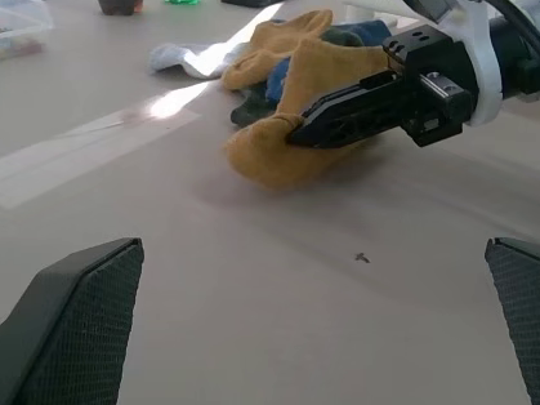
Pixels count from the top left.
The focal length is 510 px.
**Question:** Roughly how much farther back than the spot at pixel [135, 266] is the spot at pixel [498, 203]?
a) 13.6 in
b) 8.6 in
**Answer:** b

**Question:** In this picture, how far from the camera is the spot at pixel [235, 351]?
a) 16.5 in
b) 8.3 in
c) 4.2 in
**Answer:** b

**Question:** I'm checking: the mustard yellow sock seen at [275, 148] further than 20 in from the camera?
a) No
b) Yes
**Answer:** a

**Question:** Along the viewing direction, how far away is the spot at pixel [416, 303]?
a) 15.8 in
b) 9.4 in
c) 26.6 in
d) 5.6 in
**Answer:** b

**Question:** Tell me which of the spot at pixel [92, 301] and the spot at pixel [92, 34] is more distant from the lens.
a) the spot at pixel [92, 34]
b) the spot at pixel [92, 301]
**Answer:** a

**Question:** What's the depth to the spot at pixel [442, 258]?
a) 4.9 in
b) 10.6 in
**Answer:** b

